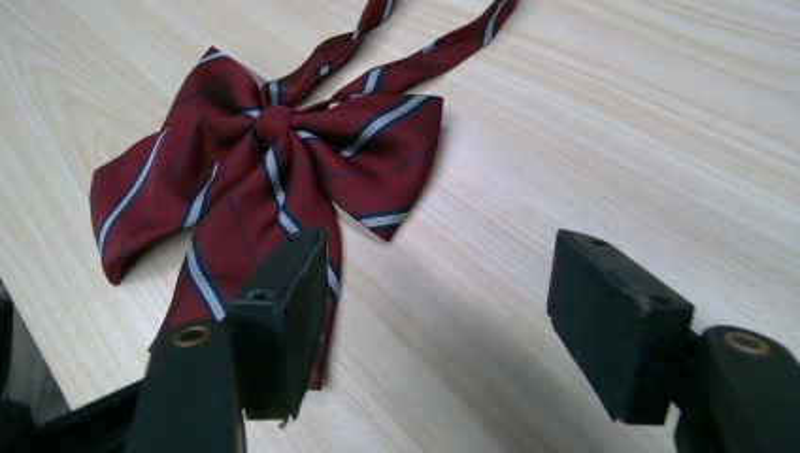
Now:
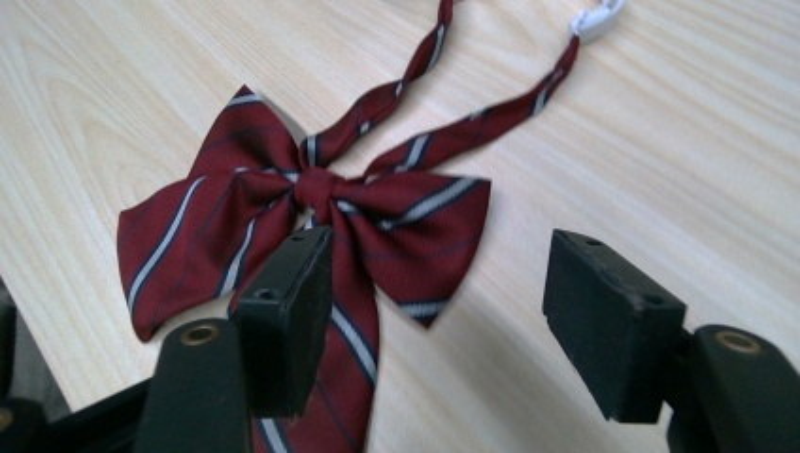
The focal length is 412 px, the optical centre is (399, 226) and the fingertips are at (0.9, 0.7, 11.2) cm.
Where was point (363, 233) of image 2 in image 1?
[321, 155]
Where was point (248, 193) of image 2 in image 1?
[213, 134]
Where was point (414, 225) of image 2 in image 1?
[370, 144]
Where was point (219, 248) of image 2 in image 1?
[186, 184]
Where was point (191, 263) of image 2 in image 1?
[158, 200]
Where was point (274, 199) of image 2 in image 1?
[238, 138]
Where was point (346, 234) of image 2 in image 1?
[306, 159]
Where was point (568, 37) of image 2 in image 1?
out of view
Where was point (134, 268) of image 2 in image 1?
[105, 213]
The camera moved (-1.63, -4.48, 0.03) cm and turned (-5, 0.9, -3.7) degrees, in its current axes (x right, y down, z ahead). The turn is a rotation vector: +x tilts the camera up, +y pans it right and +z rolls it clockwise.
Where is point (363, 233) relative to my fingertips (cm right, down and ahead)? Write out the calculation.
In image 1: (321, 155)
Lens distortion: small
Corrected for the turn = (321, 155) rotated by (5, -0.9, 3.7) degrees = (319, 112)
Parallax in y = 112 - 233 = -121 px
Pixels from centre = 112 - 226 = -114 px
Depth = (focal length * move down - pixels from centre * move ahead) / parallax = (412 * (-4.48) - (-114) * 0.03) / (-121) = (-1845.76 - (-3.42)) / (-121) = -1842.34 / (-121) = 15.2 cm
Right of the camera = (x - centre x) * depth / focal length = (363 - 399) * 15.2 / 412 = -1.3 cm
Down from the camera = (y - centre y) * depth / focal length = (233 - 226) * 15.2 / 412 = 0.3 cm
From the fingertips = (right, down, depth) - fingertips = (-1.3, 0.3, 15.2) - (0.9, 0.7, 11.2) = (-2.2, -0.4, 4.0) cm
Between the fingers? no
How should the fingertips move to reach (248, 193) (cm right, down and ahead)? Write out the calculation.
In image 1: (213, 134)
Lens distortion: small
Corrected for the turn = (213, 134) rotated by (5, -0.9, 3.7) degrees = (208, 82)
Parallax in y = 82 - 193 = -111 px
Pixels from centre = 82 - 226 = -144 px
Depth = (focal length * move down - pixels from centre * move ahead) / parallax = (412 * (-4.48) - (-144) * 0.03) / (-111) = (-1845.76 - (-4.32)) / (-111) = -1841.44 / (-111) = 16.6 cm
Right of the camera = (x - centre x) * depth / focal length = (248 - 399) * 16.6 / 412 = -6.1 cm
Down from the camera = (y - centre y) * depth / focal length = (193 - 226) * 16.6 / 412 = -1.3 cm
From the fingertips = (right, down, depth) - fingertips = (-6.1, -1.3, 16.6) - (0.9, 0.7, 11.2) = (-7.0, -2.0, 5.4) cm
Between the fingers? no
